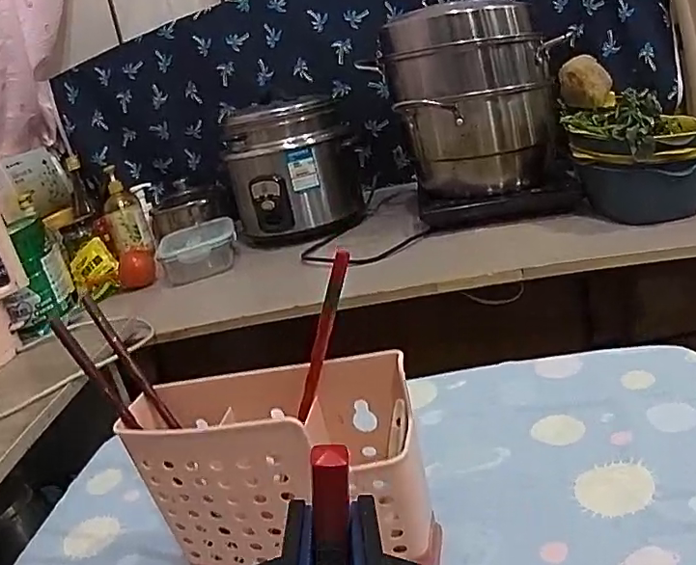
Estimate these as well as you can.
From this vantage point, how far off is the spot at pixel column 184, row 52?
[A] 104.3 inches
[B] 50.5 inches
[B]

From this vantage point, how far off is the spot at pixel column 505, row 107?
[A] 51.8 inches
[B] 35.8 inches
[B]

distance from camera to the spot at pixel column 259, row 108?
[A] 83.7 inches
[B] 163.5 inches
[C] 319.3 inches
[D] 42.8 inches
[D]

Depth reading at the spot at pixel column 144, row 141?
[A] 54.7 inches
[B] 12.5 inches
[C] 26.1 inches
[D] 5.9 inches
[A]

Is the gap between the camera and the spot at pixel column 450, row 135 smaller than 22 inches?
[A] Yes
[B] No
[B]

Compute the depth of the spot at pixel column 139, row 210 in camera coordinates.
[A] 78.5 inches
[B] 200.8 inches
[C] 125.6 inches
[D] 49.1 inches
[D]

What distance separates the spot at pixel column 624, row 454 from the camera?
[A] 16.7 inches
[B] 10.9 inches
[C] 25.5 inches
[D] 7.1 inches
[A]

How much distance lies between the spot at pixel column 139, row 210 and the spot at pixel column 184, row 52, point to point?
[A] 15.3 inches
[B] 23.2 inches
[A]

